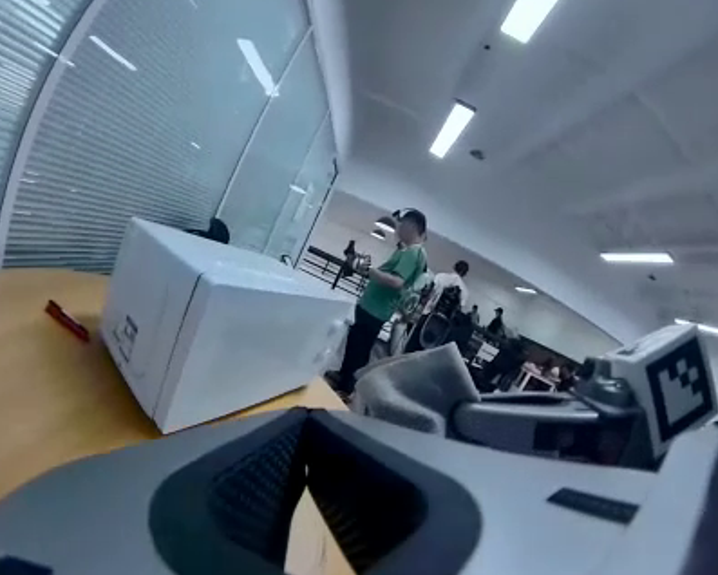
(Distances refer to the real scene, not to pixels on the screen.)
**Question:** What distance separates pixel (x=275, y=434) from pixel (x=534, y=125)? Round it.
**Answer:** 3.9 m.

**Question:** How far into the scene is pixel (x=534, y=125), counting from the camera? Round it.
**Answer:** 2.8 m.

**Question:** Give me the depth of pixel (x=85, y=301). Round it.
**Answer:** 0.5 m.

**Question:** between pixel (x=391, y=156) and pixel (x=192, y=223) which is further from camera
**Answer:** Pixel (x=391, y=156).

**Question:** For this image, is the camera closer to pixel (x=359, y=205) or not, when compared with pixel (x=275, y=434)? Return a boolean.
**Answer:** False

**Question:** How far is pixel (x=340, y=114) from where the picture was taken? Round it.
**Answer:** 2.7 m.

